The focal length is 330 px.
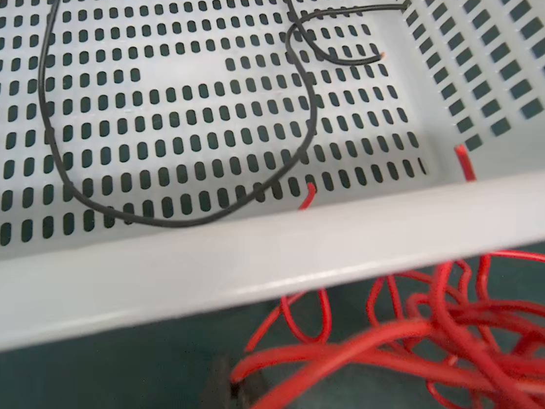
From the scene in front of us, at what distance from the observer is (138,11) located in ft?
0.646

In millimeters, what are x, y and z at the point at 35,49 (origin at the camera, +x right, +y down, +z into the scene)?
(-141, -86, 174)

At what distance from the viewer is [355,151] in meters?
0.194

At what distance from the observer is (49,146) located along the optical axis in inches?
6.19

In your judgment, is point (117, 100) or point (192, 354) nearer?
point (192, 354)

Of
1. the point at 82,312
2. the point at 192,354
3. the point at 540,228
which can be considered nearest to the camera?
the point at 82,312

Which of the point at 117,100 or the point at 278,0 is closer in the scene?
the point at 117,100

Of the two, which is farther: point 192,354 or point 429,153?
point 429,153

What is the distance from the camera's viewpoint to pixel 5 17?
17.8 centimetres

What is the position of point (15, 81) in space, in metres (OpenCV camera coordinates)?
(-0.147, -0.066, 0.167)

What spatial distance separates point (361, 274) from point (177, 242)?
0.035 meters

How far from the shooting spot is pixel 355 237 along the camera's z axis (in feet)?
0.216

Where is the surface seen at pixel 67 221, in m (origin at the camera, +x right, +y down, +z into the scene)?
(-0.101, 0.008, 0.150)

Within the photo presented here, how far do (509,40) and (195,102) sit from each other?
15.9 cm

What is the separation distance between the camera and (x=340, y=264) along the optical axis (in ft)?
0.209

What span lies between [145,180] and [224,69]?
0.081m

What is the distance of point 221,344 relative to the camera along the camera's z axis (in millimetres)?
150

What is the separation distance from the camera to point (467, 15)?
19.0cm

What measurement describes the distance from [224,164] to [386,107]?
0.349ft

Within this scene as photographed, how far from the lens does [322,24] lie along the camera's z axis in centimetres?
22.4

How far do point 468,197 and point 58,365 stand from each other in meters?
0.160

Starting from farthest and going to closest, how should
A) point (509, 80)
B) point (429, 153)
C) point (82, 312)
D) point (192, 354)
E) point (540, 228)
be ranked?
point (429, 153) > point (509, 80) > point (192, 354) > point (540, 228) > point (82, 312)

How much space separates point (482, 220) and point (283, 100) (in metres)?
0.145
